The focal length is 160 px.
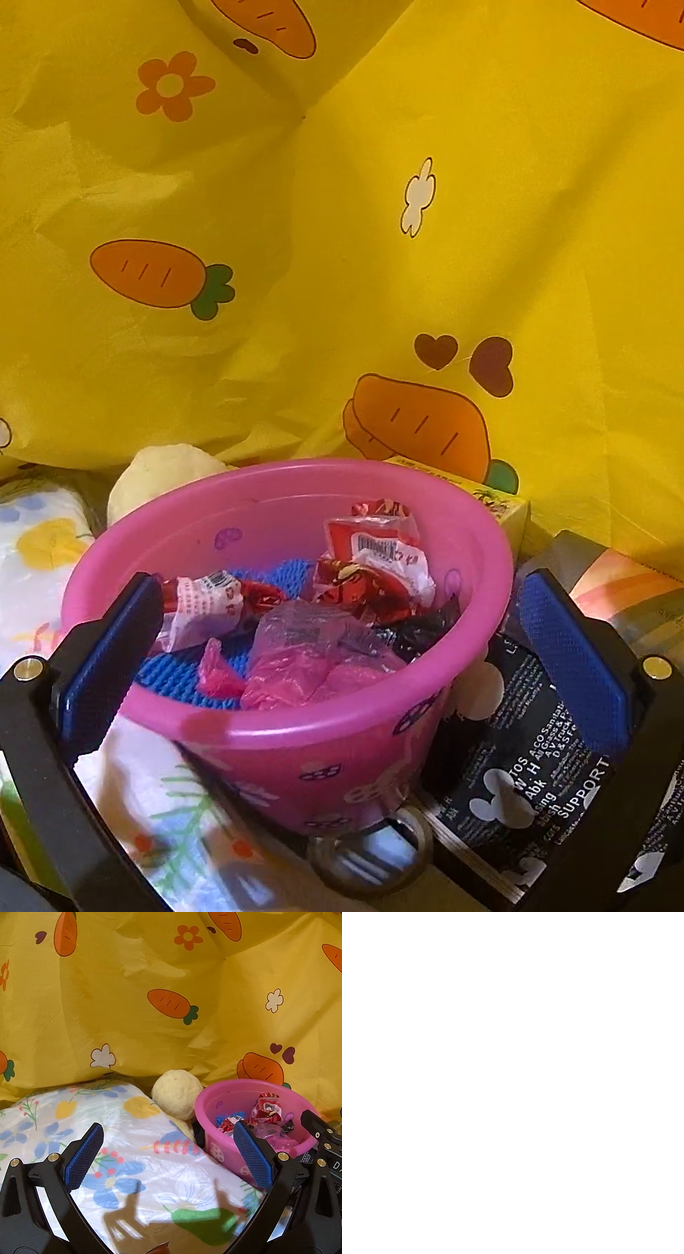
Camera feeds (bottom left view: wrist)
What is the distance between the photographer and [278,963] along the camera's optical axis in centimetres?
26.7

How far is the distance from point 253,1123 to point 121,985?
1.518 ft

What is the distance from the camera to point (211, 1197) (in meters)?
0.176

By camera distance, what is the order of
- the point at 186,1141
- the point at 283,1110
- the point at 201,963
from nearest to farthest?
1. the point at 186,1141
2. the point at 283,1110
3. the point at 201,963

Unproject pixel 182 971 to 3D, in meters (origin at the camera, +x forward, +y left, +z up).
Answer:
(0.384, -0.033, 0.325)

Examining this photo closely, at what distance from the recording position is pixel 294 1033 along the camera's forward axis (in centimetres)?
31.1

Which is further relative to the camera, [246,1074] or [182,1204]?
[246,1074]

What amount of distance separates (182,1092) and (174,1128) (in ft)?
0.376

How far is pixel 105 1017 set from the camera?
12.65 inches

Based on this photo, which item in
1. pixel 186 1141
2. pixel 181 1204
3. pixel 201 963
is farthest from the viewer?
pixel 201 963

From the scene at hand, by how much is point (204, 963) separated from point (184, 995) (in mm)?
131

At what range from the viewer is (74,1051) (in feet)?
0.972

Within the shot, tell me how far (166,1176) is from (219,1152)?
0.089 meters

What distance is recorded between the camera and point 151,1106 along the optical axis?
0.358 metres

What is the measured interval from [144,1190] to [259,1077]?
1.464 ft

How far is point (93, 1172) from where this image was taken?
0.657ft

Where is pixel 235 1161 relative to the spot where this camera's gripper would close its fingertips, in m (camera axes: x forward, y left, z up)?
(0.069, -0.096, -0.083)

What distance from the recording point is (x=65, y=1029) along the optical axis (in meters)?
0.258

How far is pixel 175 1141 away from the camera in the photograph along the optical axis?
27.2 centimetres

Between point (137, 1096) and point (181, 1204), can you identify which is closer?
point (181, 1204)

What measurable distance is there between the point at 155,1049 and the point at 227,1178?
1.267 ft

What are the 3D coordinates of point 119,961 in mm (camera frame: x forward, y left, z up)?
(319, 136, 323)

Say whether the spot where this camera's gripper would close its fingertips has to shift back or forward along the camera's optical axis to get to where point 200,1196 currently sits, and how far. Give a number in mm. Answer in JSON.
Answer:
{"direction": "forward", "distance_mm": 47}

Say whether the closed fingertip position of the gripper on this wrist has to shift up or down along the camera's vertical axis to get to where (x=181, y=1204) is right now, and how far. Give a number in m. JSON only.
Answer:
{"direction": "down", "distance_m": 0.130}

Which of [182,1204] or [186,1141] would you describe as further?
[186,1141]

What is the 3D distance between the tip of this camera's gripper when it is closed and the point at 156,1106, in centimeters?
23.3

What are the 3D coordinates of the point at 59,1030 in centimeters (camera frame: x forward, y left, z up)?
(25.4, 22.6, 10.7)
